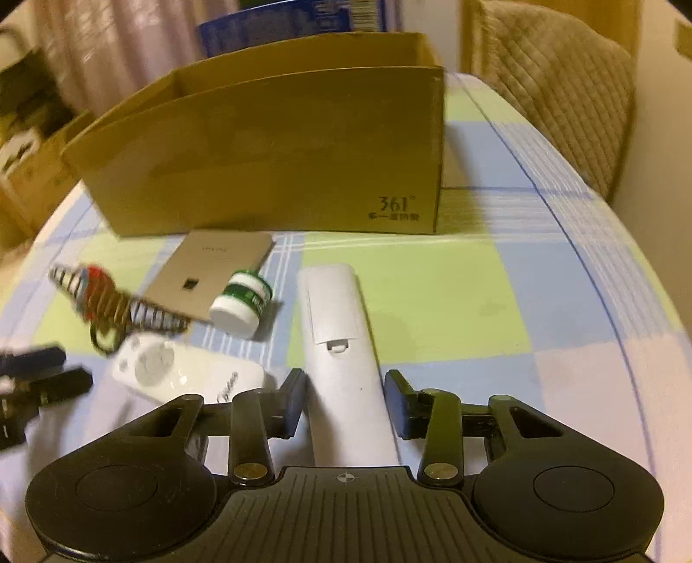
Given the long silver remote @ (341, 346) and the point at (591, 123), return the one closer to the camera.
the long silver remote @ (341, 346)
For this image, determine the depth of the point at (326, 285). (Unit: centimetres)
20.1 centimetres
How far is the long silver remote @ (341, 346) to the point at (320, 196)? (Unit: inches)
4.9 inches
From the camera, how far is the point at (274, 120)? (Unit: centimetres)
18.6 centimetres
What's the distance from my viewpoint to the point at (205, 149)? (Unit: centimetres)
20.7 centimetres
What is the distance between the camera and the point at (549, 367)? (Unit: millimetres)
162 millimetres
